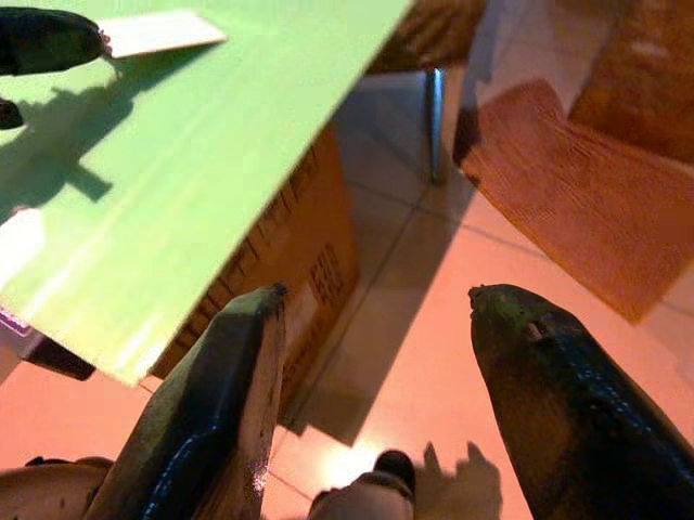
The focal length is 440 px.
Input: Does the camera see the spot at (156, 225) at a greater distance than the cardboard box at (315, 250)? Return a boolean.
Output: False
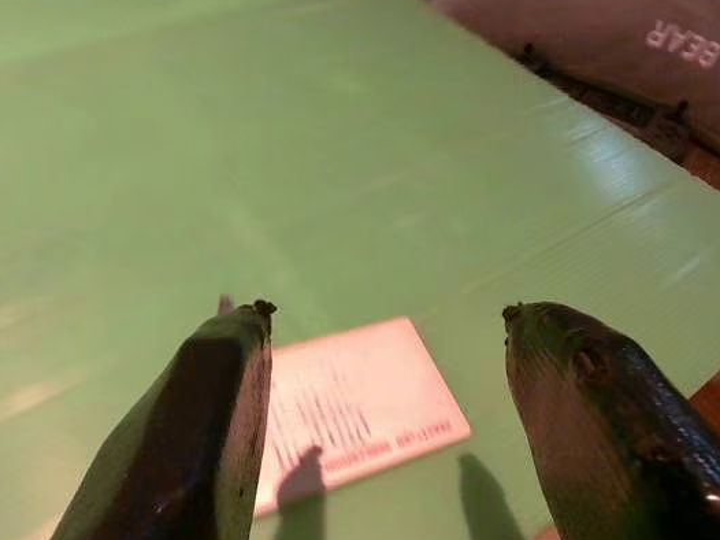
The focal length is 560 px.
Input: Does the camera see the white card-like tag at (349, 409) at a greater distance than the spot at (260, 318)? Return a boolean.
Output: True
